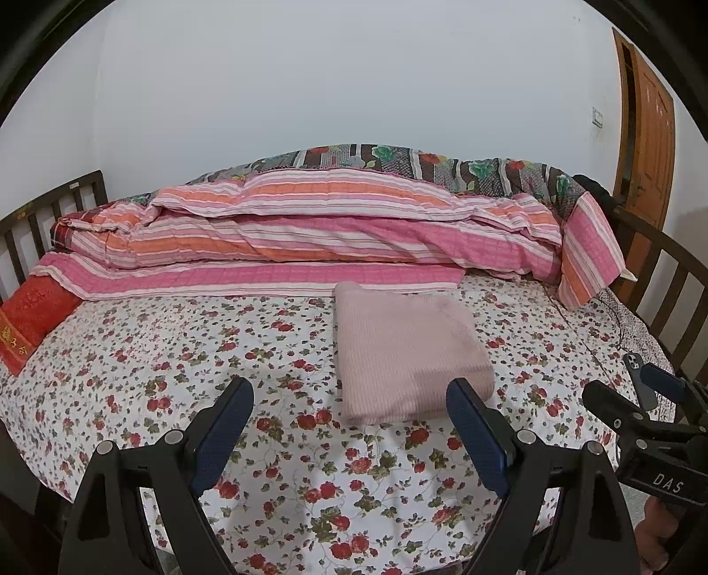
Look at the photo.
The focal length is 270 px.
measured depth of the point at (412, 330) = 39.8 cm
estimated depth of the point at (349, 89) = 60.3 cm
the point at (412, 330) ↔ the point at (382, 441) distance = 17.3 cm
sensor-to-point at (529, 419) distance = 29.2 cm
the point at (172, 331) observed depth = 42.3 cm
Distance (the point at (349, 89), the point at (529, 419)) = 88.1 cm
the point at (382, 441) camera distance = 28.5 cm
